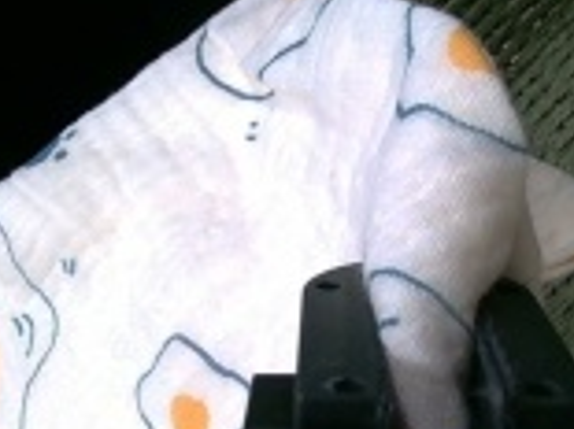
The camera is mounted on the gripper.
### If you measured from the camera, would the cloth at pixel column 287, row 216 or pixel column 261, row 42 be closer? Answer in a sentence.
The nearer to the camera, of the cloth at pixel column 287, row 216 and pixel column 261, row 42, is the cloth at pixel column 287, row 216.

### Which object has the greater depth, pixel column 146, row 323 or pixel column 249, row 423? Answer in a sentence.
Ranking pixel column 146, row 323 and pixel column 249, row 423 by depth, the farther comes out as pixel column 146, row 323.

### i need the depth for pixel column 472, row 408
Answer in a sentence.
Along the camera's viewing axis, pixel column 472, row 408 is 83 mm out.

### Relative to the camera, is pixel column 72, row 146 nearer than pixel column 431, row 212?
No

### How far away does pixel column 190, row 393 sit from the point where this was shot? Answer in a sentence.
The estimated depth of pixel column 190, row 393 from the camera is 150 mm.

